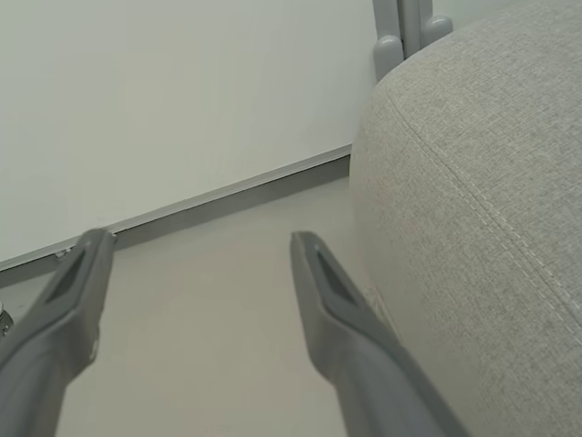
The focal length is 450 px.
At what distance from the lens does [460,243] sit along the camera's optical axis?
0.28 metres

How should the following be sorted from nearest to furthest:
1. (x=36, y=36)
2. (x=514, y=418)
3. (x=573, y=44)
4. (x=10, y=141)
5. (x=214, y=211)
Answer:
(x=514, y=418) < (x=573, y=44) < (x=36, y=36) < (x=10, y=141) < (x=214, y=211)

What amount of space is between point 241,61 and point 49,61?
0.26m

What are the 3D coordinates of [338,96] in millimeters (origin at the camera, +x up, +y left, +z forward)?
(176, -67, 679)

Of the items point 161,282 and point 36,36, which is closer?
point 36,36

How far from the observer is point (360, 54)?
646 mm

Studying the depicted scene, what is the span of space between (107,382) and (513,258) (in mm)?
549

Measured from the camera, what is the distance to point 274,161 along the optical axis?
726mm

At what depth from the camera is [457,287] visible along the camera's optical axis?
0.930 ft

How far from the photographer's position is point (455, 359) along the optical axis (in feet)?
0.95

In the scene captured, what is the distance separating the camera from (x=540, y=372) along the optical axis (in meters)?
0.23

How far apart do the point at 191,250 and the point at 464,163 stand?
538 millimetres

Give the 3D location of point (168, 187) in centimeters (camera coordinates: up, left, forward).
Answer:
(5.0, 19.8, 71.3)

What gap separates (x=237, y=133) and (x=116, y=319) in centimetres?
34.9

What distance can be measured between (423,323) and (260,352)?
31.5 centimetres

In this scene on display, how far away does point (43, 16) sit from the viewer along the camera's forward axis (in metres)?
0.51

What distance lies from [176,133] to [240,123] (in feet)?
0.32

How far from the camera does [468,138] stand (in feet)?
1.01

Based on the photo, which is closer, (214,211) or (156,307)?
(156,307)

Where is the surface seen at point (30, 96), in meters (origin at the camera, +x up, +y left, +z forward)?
(0.171, 0.358, 0.562)

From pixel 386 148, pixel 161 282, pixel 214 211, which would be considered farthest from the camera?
pixel 214 211

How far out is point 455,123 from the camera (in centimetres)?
32.1

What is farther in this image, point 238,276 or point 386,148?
point 238,276
